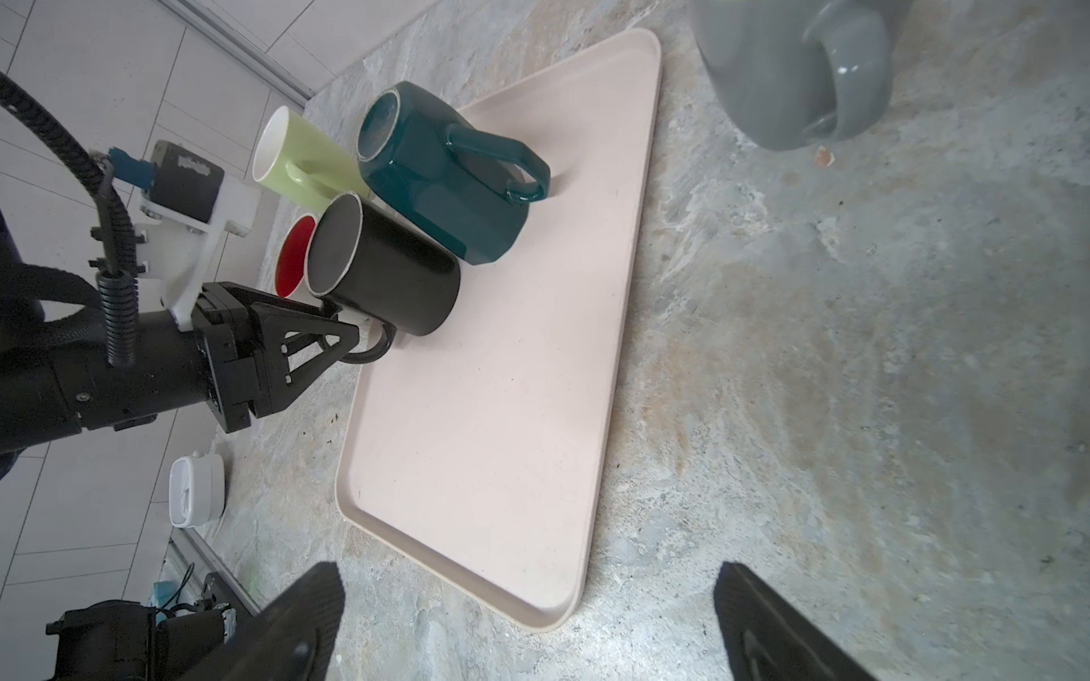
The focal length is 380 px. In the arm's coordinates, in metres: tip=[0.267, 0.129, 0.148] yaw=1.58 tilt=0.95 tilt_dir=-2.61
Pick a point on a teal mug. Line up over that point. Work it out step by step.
Teal mug: at (449, 194)
Spot straight below the gripper: (680, 535)
Offset right in the image ~ -0.113 m
Offset up in the image ~ 0.204 m
Image right, in the arm's axes = (cos(yaw), sin(yaw)) = (cos(1.58), sin(1.58)) = (-0.009, 1.000)
Image up, in the arm's axes = (-sin(yaw), cos(yaw)) = (-1.000, -0.009)
Move = offset right * image right + offset up * image up = -0.113 * (-0.009, 1.000) + 0.204 * (-1.000, -0.009) = (-0.203, -0.115) m
New position = tip + move = (0.267, 0.129) + (-0.203, -0.115) = (0.064, 0.014) m
Length of the move = sqrt((-0.203)**2 + (-0.115)**2) = 0.233 m
Lined up already (within 0.02 m)? 0.233 >= 0.02, so no
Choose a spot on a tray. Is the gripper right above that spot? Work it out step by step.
Tray: at (502, 412)
Spot straight below the gripper: (680, 535)
Offset right in the image ~ -0.121 m
Offset up in the image ~ 0.074 m
Image right, in the arm's axes = (cos(yaw), sin(yaw)) = (cos(1.58), sin(1.58)) = (-0.009, 1.000)
Image up, in the arm's axes = (-sin(yaw), cos(yaw)) = (-1.000, -0.009)
Move = offset right * image right + offset up * image up = -0.121 * (-0.009, 1.000) + 0.074 * (-1.000, -0.009) = (-0.073, -0.122) m
New position = tip + move = (0.267, 0.129) + (-0.073, -0.122) = (0.194, 0.007) m
Length of the move = sqrt((-0.073)**2 + (-0.122)**2) = 0.142 m
Lined up (within 0.02 m)? 0.142 >= 0.02, so no
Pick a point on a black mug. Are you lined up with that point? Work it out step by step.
Black mug: at (401, 289)
Spot straight below the gripper: (680, 535)
Offset right in the image ~ -0.185 m
Offset up in the image ~ 0.166 m
Image right, in the arm's axes = (cos(yaw), sin(yaw)) = (cos(1.58), sin(1.58)) = (-0.009, 1.000)
Image up, in the arm's axes = (-sin(yaw), cos(yaw)) = (-1.000, -0.009)
Move = offset right * image right + offset up * image up = -0.185 * (-0.009, 1.000) + 0.166 * (-1.000, -0.009) = (-0.164, -0.186) m
New position = tip + move = (0.267, 0.129) + (-0.164, -0.186) = (0.103, -0.057) m
Length of the move = sqrt((-0.164)**2 + (-0.186)**2) = 0.248 m
Lined up (within 0.02 m)? 0.248 >= 0.02, so no
